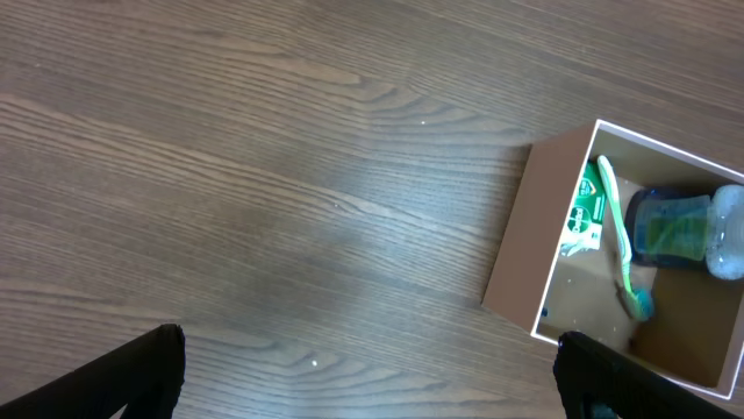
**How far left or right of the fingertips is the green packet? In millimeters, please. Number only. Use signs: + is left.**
-213

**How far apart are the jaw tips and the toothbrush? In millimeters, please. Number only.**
422

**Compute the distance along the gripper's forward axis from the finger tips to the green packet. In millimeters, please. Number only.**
264

